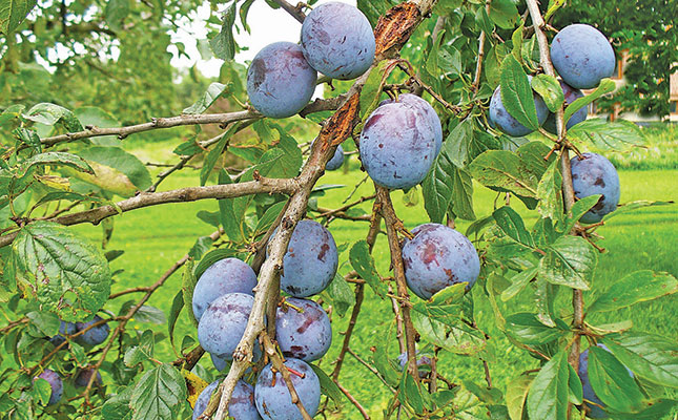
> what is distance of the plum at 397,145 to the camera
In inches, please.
14.5 in
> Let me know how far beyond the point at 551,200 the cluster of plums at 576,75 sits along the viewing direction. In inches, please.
3.7 in
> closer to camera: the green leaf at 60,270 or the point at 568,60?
The green leaf at 60,270
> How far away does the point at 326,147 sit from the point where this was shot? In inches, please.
15.1 in
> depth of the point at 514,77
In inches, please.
14.8 in
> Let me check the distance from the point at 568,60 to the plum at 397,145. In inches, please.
5.6 in
